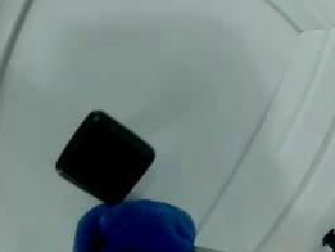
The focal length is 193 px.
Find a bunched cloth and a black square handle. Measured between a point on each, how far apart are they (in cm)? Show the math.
Bunched cloth: pixel (132, 247), depth ~ 8.5 cm
Black square handle: pixel (105, 155), depth ~ 7.1 cm
Offset in the image plane ~ 4.4 cm
Depth offset = 8.5 - 7.1 = 1.4 cm
Straight-line distance = sqrt(offset in the image plane**2 + depth offset**2) = sqrt(4.4**2 + 1.4**2) = 4.6 cm
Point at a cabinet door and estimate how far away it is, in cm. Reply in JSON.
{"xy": [152, 31], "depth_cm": 7.4}
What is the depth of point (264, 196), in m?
0.10
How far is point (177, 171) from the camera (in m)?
0.10
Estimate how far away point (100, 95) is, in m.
0.08
